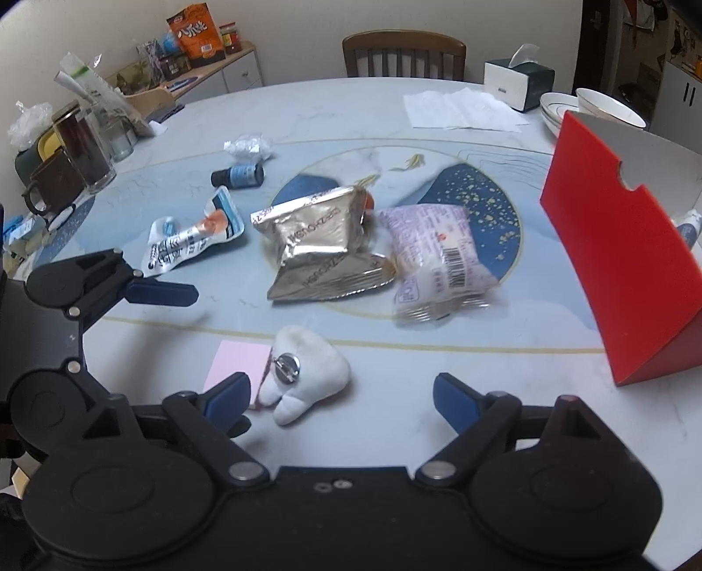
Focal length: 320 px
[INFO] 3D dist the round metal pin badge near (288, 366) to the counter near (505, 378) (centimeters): 14.0
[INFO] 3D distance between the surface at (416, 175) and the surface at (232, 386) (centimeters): 30.0
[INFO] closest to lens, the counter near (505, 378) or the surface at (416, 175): counter near (505, 378)
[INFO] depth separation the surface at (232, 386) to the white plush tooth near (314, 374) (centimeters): 6.5
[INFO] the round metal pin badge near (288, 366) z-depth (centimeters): 18.6
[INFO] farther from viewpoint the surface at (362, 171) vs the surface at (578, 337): surface at (362, 171)
